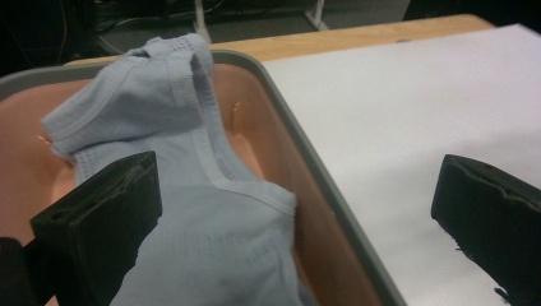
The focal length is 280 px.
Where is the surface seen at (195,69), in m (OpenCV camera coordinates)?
(-0.056, -0.063, 0.207)

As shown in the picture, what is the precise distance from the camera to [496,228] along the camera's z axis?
0.215 ft

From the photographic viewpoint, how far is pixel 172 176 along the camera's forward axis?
0.21 metres

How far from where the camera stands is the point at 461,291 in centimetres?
20.8

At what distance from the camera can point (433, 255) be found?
22.4cm

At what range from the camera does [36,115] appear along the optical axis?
207 mm

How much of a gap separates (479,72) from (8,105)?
0.55 meters

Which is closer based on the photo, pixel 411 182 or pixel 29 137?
pixel 29 137

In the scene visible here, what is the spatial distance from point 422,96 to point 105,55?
1.53 m

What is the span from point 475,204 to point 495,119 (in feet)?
1.19

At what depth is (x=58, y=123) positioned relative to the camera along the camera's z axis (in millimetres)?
164

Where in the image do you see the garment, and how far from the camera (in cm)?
[211, 211], 16.7 cm

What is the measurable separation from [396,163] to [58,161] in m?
0.32

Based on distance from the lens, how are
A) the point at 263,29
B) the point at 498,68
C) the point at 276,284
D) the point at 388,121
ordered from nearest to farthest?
the point at 276,284 < the point at 388,121 < the point at 498,68 < the point at 263,29

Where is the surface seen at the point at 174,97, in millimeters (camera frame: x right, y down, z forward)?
(-62, -36, 177)

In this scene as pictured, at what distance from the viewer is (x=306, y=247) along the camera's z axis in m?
0.19

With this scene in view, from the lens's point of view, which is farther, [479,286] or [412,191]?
[412,191]

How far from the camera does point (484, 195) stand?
68mm
